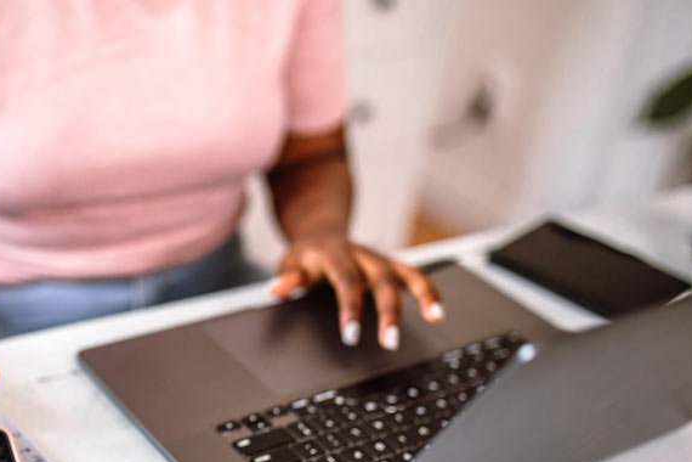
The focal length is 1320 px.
### Which is nearest the camera out of the smartphone located at <588, 271> and the laptop keyboard located at <361, 428>?
The laptop keyboard.

### Figure out the length of the smartphone located at <588, 271>. Report lengths in centimeters.
16.4 centimeters.

